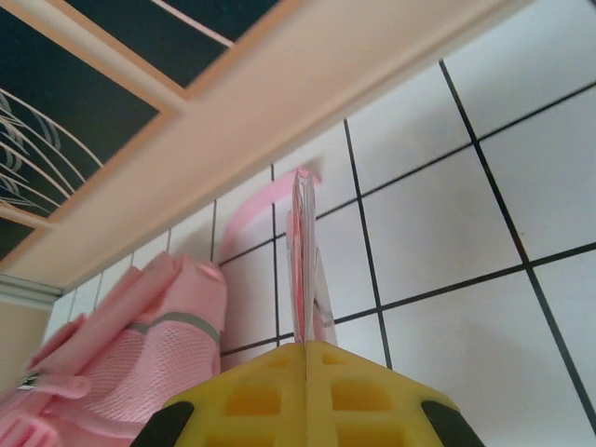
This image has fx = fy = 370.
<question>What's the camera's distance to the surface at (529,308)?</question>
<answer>I'd say 20.7 cm.</answer>
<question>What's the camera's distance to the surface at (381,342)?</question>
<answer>I'd say 25.7 cm.</answer>
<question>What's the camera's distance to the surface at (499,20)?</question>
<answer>I'd say 29.6 cm.</answer>
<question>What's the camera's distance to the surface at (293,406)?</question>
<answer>I'd say 6.2 cm.</answer>
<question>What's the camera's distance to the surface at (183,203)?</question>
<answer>I'd say 52.7 cm.</answer>
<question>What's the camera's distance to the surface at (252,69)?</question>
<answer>I'd say 36.2 cm.</answer>
